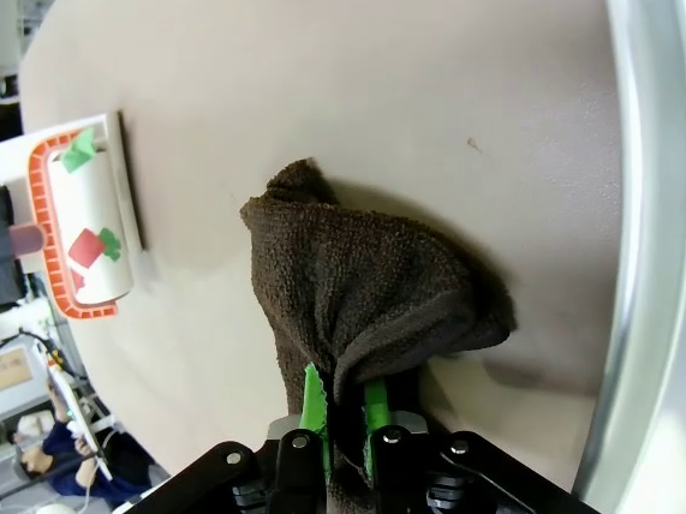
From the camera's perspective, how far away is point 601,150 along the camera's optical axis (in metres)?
0.09

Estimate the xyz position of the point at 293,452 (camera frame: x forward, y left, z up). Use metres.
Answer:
(0.093, 0.011, -0.045)

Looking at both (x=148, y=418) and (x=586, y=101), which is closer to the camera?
(x=586, y=101)

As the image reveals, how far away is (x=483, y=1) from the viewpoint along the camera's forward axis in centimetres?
9.9

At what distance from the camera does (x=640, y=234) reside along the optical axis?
82 millimetres

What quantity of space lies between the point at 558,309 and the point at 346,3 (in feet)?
0.38

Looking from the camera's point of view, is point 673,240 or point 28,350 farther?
point 28,350

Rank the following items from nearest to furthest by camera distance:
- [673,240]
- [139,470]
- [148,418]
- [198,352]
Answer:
[673,240], [198,352], [148,418], [139,470]

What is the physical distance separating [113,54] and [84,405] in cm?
209.8

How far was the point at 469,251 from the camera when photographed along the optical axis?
0.412 feet

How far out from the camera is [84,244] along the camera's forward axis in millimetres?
250

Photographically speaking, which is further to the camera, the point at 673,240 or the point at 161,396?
the point at 161,396

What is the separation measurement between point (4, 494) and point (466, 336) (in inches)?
98.93

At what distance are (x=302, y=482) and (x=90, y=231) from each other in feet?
0.78

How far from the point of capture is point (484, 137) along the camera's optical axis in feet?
0.37

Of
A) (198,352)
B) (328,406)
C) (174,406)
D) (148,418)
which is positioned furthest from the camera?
(148,418)

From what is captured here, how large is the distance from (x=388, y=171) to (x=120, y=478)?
241.7 centimetres

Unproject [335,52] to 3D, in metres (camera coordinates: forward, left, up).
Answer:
(0.136, 0.002, 0.069)

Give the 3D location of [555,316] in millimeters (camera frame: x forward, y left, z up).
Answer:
(113, -60, -17)

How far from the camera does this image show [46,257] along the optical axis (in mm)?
244

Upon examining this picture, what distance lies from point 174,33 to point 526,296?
20.6 cm

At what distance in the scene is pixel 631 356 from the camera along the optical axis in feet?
0.29

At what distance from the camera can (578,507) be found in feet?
0.23
